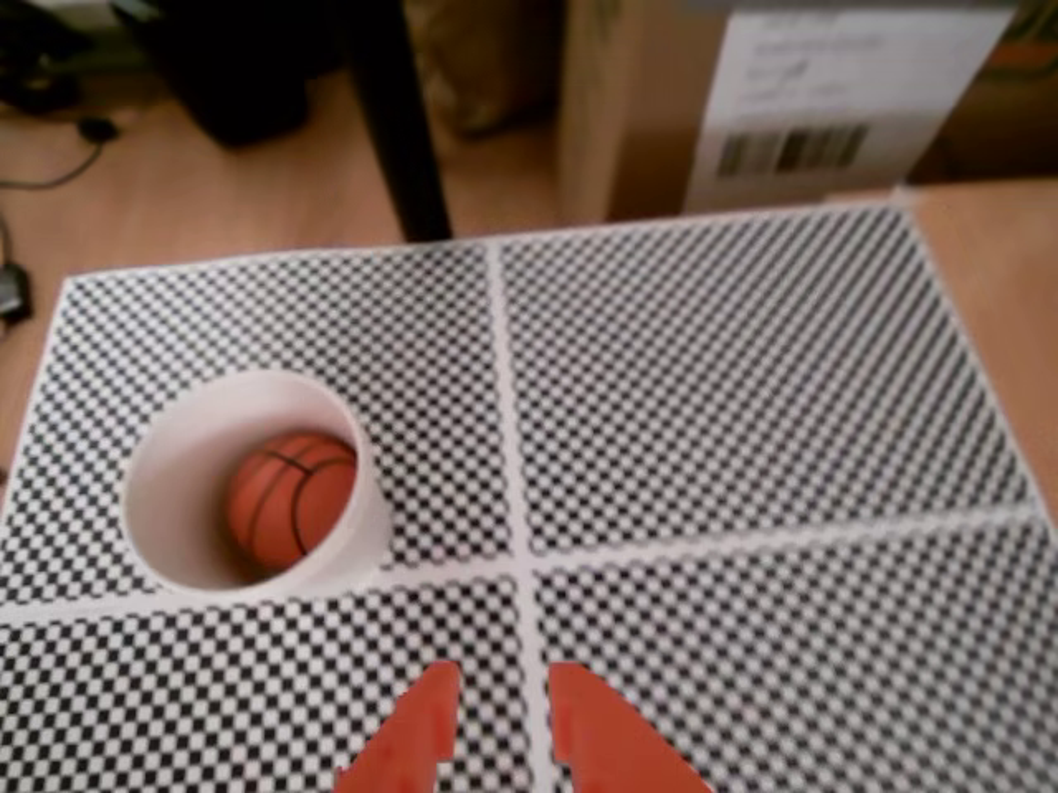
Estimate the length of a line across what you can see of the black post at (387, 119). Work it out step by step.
Real size ≈ 3.3 cm
Endpoints: (365, 125), (425, 111)
Size in pixels = √((425 − 365)² + (125 − 111)²) = 62 px
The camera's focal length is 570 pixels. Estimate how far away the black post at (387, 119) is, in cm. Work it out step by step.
Distance = focal length × real size ÷ size in pixels = 570 × 3.3 ÷ 62 = 30.3 cm
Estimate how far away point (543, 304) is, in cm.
34.5
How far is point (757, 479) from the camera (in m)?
0.315
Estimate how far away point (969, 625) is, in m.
0.292
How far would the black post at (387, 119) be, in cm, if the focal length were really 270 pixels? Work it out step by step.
Distance = focal length × real size ÷ size in pixels = 270 × 3.3 ÷ 62 = 14.4 cm
